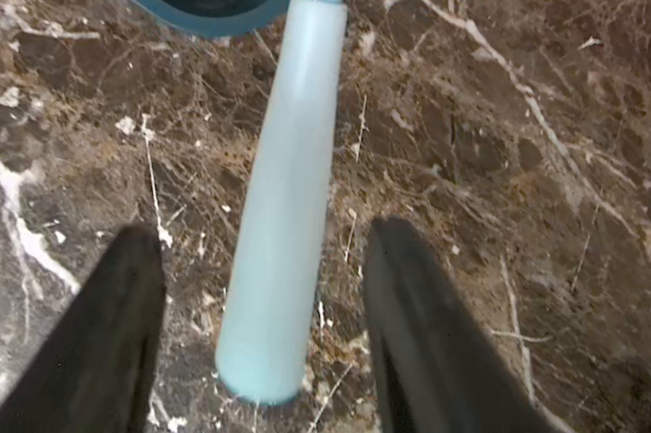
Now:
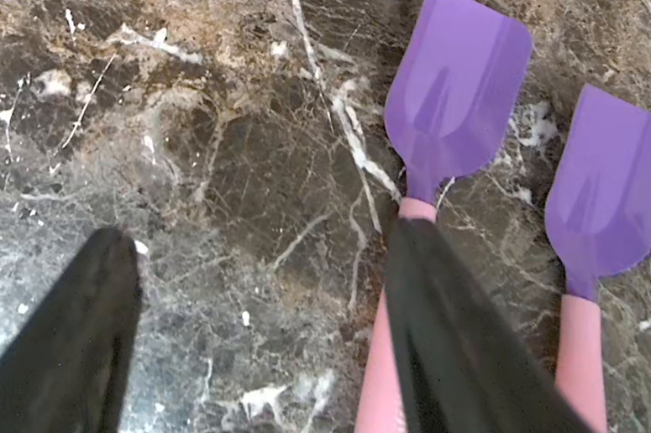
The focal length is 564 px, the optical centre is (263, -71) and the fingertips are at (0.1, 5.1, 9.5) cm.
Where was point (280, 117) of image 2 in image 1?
out of view
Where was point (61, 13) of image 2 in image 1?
[315, 304]
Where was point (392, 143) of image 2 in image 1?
out of view
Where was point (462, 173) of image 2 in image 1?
out of view
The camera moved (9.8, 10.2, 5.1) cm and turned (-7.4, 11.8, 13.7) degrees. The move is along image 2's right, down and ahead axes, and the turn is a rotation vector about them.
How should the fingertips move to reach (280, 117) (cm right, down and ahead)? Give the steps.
Match in image 1: out of view, so can't triangulate
Estimated depth ≈ 28.4 cm
Right of the camera ≈ 0.9 cm
Down from the camera ≈ 8.9 cm
From the fingertips = (right, down, depth) - fingertips = (0.9, 8.9, 28.4) - (0.1, 5.1, 9.5) = (0.8, 3.8, 18.9) cm
If I closed now, would that point be between the fingertips? no
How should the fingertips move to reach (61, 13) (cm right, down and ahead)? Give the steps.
Match in image 1: (315, 304)
Lens distortion: small
Without the rotation = (315, 304) rotated by (7.4, -11.8, -13.7) degrees = (272, 196)
Shift in x = 272 - 61 = 211 px
Pixels from centre = 272 - 263 = 9 px
Depth = (focal length * move right - pixels from centre * move ahead) / shift = (564 * 9.8 - 9 * 5.1) / 211 = (5527.2 - 45.9) / 211 = 5481.3 / 211 = 26.0 cm
Right of the camera ≈ -9.3 cm
Down from the camera ≈ 3.6 cm
From the fingertips = (right, down, depth) - fingertips = (-9.3, 3.6, 26.0) - (0.1, 5.1, 9.5) = (-9.4, -1.5, 16.5) cm
If I closed now, would that point be between the fingertips? no
